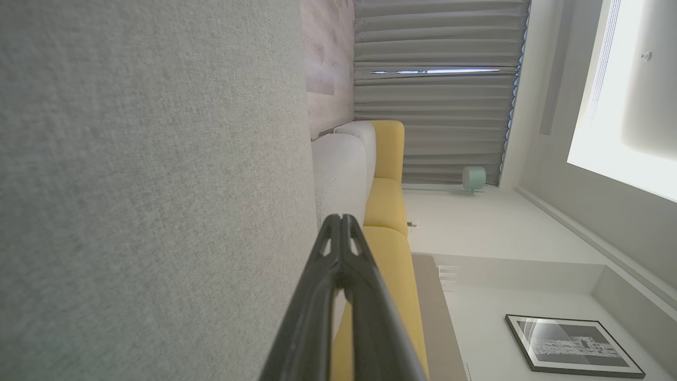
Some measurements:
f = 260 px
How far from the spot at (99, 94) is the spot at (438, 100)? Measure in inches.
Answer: Estimated: 145.6 in.
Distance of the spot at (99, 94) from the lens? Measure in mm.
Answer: Roughly 99 mm from the viewpoint.
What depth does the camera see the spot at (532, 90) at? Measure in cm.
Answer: I'd say 302.2 cm.
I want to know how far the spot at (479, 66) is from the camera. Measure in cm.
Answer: The spot at (479, 66) sits about 308.7 cm away.
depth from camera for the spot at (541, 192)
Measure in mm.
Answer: The spot at (541, 192) sits about 2965 mm away.
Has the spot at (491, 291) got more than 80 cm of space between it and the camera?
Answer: yes
